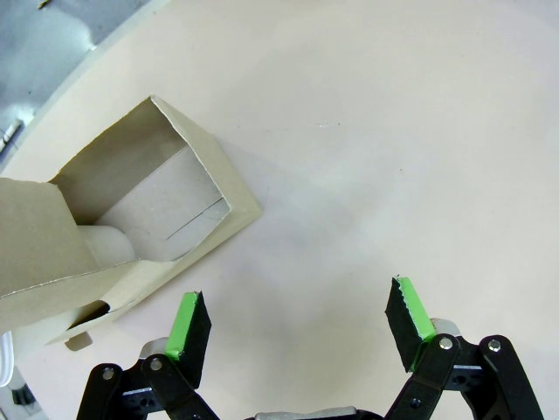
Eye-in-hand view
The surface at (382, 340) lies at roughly 22.6 cm from the camera.
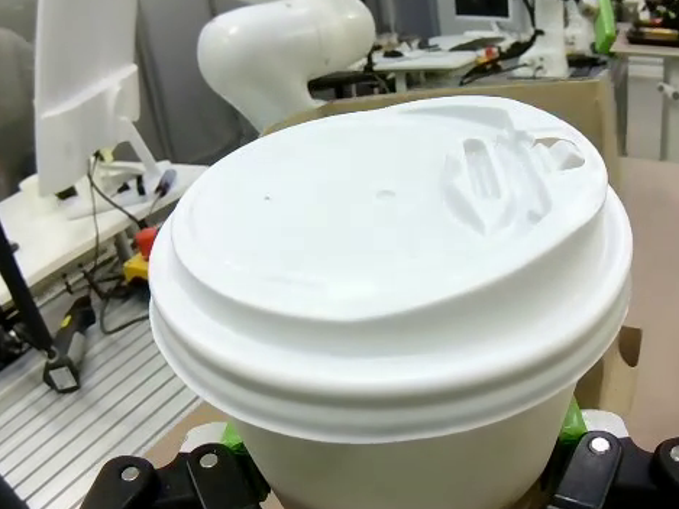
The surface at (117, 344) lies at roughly 72.2 cm from the camera.
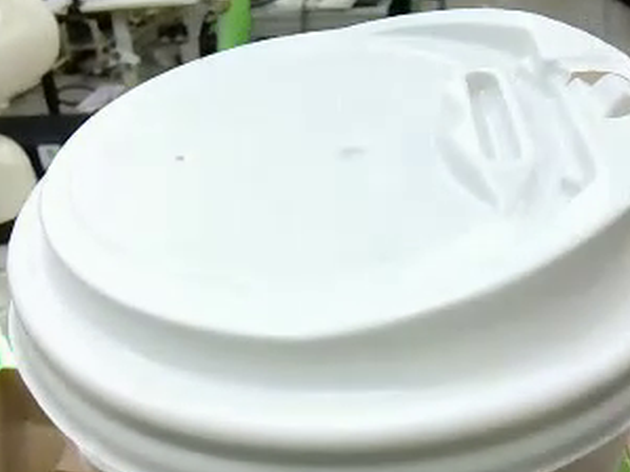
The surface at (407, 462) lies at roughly 6.5 cm from the camera.
